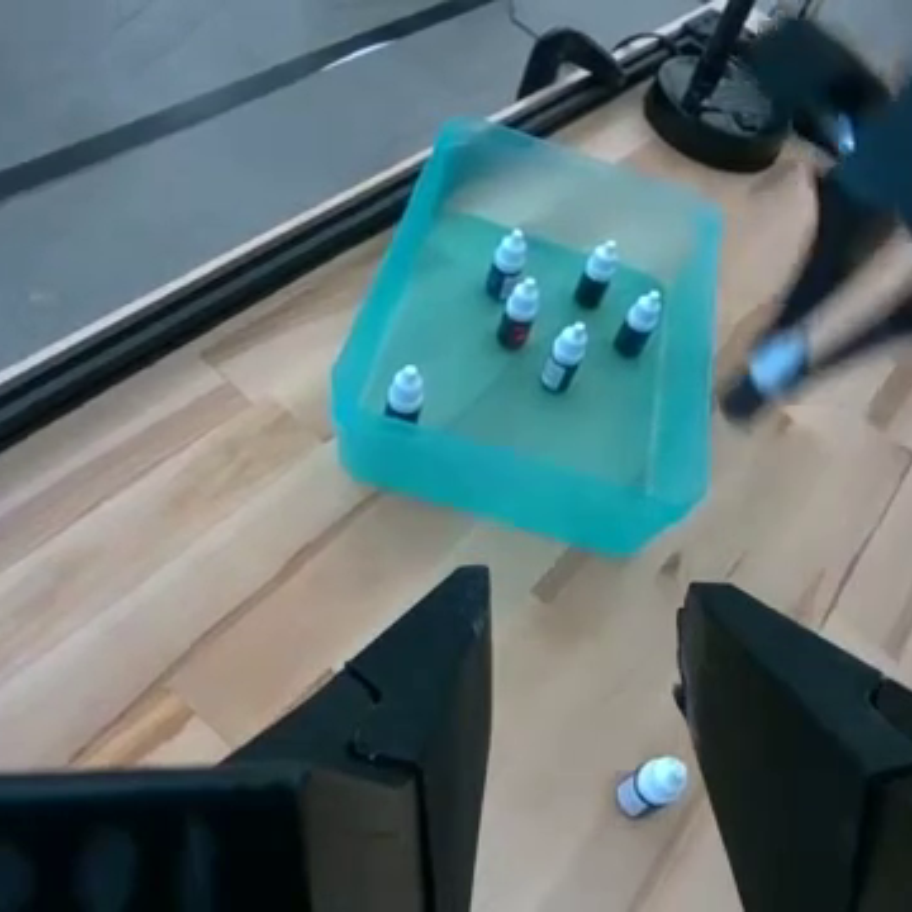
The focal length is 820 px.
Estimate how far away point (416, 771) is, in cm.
5.7
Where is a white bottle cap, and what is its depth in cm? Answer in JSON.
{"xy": [404, 396], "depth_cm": 40.1}
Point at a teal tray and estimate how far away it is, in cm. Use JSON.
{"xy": [477, 447], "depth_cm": 36.1}
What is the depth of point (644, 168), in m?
0.559
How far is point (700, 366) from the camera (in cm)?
44.2
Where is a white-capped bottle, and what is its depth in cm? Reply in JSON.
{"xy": [568, 353], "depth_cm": 43.1}
